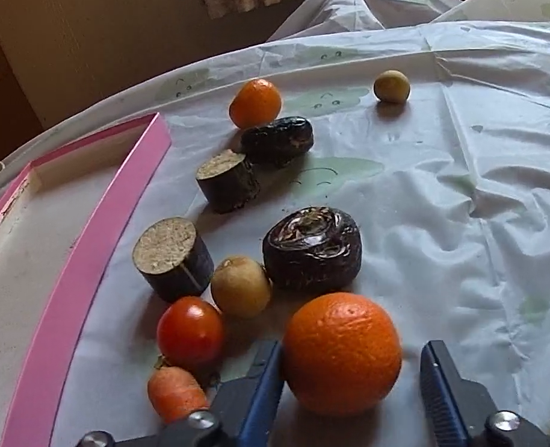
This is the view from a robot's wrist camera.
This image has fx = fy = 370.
Looking at this photo, would you say the carrot at <174, 393> is nearer to the camera than pixel <244, 246>?

yes

Estimate, in the real 3D scene, the distance from the pink-rimmed tray at <54, 314> to the dark wrinkled fruit at <313, 248>.

approximately 13.6 cm

Quick one: how much further out is the small yellowish fruit at <391, 87> than the dark wrinkled fruit at <313, 248>?

approximately 9.7 cm

For this image, determine the depth of the small tan fruit at <241, 285>.

approximately 14.4 cm

The large orange at <343, 353> or the pink-rimmed tray at <54, 314>, which one's closer?

the large orange

Which one is closer to the lens, the tomato at <191, 332> or pixel <234, 41>, in this image?

the tomato at <191, 332>

When you look at this picture and think about how far things are from the camera, which would you say is nearer, pixel <180, 259> or pixel <184, 23>?

pixel <180, 259>

